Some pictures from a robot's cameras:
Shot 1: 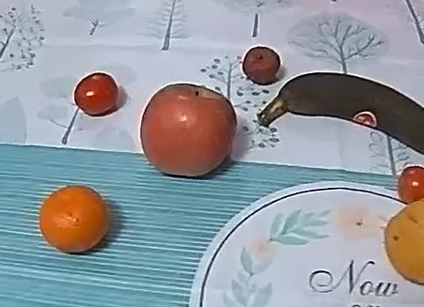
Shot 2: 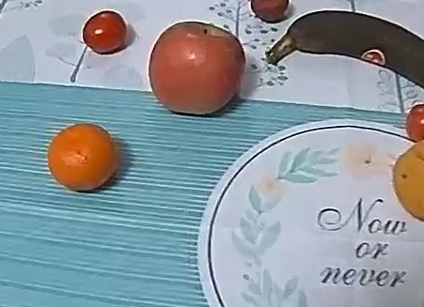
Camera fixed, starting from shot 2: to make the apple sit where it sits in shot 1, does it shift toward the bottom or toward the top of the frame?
toward the bottom

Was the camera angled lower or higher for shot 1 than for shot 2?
higher

